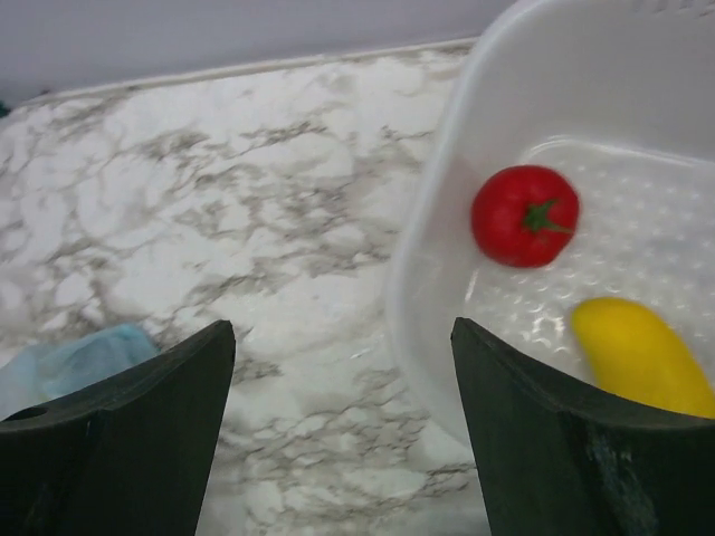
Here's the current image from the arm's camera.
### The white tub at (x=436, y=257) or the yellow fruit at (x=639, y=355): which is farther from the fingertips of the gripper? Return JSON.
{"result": "yellow fruit"}

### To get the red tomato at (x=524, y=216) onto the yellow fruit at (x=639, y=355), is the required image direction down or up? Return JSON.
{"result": "down"}

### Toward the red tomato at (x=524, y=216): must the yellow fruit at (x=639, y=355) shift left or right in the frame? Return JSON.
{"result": "left"}

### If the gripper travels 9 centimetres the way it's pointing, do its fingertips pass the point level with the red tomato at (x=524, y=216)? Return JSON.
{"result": false}

